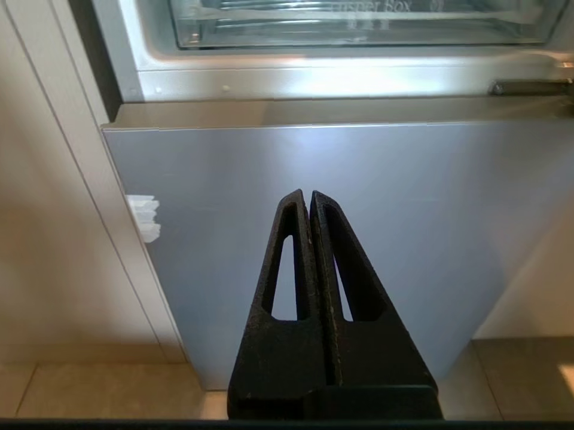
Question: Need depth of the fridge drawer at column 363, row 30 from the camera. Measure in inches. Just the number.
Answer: 18.1

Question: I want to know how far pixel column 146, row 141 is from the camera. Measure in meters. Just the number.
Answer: 0.442

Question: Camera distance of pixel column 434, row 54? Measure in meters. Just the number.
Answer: 0.458

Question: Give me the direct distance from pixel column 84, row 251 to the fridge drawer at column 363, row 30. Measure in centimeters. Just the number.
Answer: 59.3

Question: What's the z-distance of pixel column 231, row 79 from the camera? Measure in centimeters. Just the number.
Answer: 46.4

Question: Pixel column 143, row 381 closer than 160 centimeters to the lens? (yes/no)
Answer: yes

